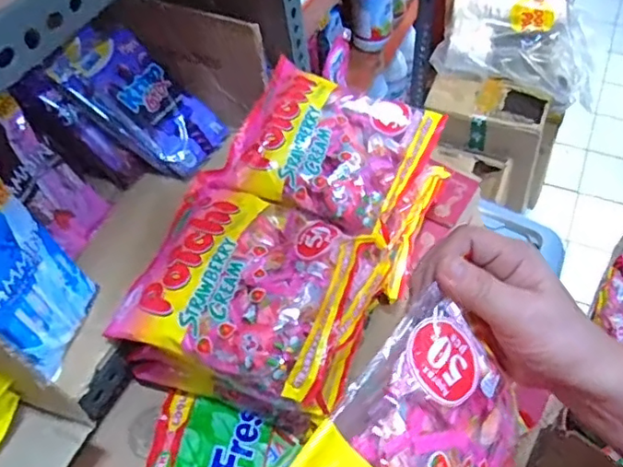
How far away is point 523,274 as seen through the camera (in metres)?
0.303

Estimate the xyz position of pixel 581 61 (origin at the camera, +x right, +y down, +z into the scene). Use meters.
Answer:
(0.679, -0.437, 1.353)

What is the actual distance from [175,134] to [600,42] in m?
2.100

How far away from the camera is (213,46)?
22.72 inches

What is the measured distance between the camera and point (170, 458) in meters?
0.526

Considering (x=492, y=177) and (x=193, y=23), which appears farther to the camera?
(x=492, y=177)

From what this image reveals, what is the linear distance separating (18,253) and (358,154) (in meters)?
0.280

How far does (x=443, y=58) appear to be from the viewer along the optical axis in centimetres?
136.7

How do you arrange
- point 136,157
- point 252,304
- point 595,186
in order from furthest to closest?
1. point 595,186
2. point 136,157
3. point 252,304

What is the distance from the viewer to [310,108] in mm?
557

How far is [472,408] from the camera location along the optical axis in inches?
12.38

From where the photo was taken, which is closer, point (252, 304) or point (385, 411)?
point (385, 411)

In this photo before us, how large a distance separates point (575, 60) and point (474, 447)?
132.1 cm

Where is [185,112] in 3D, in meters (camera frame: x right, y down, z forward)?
(-0.127, -0.125, 0.622)

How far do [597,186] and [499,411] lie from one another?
1.676 m

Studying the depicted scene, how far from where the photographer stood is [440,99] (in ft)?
4.286

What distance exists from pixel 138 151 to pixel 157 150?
20 mm

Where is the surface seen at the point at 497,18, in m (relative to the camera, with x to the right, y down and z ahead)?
(0.480, -0.558, 1.420)

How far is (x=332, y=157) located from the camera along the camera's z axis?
0.538 m

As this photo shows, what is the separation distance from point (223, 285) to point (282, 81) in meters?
0.234

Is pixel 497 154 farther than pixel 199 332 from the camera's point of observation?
Yes

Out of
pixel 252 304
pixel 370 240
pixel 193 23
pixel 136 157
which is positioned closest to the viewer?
pixel 252 304

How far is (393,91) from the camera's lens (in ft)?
4.472
